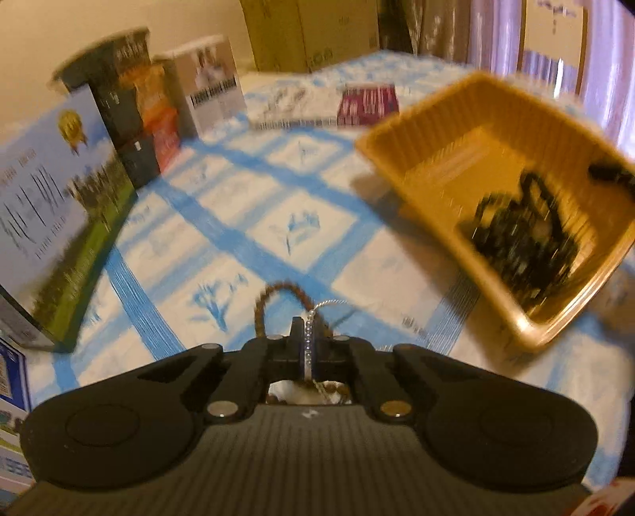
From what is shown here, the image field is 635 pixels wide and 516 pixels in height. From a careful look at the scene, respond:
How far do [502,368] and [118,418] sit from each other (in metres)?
0.22

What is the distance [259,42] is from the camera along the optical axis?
781mm

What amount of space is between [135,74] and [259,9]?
0.58 metres

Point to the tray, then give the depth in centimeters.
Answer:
(444, 131), 30.9 centimeters

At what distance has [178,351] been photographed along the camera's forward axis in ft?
0.71

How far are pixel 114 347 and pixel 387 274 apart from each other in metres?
0.26

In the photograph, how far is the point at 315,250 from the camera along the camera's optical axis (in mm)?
274

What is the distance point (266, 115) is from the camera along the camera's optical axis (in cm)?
48.6

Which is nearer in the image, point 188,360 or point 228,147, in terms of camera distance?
point 188,360

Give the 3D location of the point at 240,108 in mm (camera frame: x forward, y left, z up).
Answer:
(566, 146, 304)

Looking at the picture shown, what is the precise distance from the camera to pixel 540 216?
19.2cm

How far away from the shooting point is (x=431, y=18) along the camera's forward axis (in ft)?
4.12

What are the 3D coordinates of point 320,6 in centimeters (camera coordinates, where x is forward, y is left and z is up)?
(64.1, -3.3, 71.2)

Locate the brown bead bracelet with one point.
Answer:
(278, 295)

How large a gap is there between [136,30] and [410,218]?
496 millimetres

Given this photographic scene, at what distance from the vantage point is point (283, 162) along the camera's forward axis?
39.5cm

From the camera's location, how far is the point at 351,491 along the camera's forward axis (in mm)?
37

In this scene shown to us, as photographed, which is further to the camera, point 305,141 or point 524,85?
point 524,85

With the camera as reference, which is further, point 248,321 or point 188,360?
point 248,321
